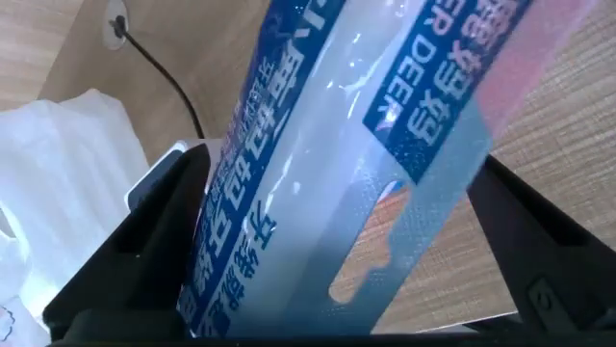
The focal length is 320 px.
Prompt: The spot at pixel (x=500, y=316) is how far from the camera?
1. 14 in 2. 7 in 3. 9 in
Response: 2

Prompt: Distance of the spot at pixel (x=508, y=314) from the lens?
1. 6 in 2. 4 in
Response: 1

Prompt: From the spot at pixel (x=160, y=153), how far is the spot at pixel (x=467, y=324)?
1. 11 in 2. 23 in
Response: 1

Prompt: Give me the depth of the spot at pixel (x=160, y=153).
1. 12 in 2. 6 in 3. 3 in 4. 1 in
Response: 1

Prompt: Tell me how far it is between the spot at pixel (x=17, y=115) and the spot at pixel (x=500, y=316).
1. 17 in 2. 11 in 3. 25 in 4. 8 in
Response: 1

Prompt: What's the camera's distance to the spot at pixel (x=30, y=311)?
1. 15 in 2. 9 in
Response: 2

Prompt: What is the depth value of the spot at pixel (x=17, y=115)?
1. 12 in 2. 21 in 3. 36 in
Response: 1

